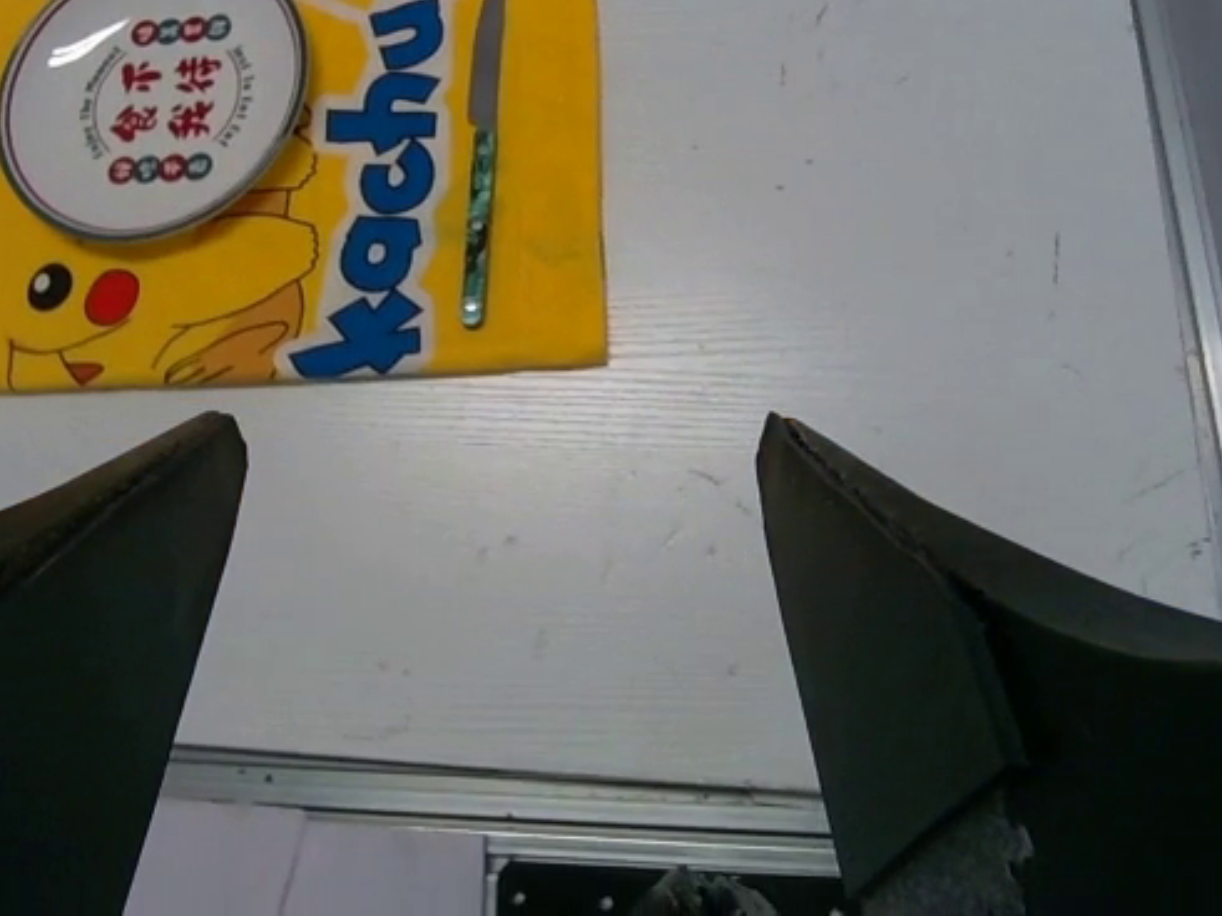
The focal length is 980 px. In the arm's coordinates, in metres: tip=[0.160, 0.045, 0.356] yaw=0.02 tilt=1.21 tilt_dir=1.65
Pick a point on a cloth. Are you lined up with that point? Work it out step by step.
Cloth: at (247, 299)
Where the gripper would land if lowered vertically: (640, 587)
Error right in the picture: about -0.216 m
Error up in the picture: about 0.156 m
Picture right, in the arm's axes = (cos(yaw), sin(yaw)) = (cos(0.02), sin(0.02)) = (1.000, 0.020)
Picture up, in the arm's axes = (-sin(yaw), cos(yaw)) = (-0.020, 1.000)
Move = error right * picture right + error up * picture up = -0.216 * (1.000, 0.020) + 0.156 * (-0.020, 1.000) = (-0.219, 0.152) m
New position = tip + move = (0.160, 0.045) + (-0.219, 0.152) = (-0.059, 0.197) m
Distance to move = sqrt((-0.219)^2 + 0.152^2) = 0.267 m
Lined up (within 0.02 m)? 0.267 >= 0.02, so no
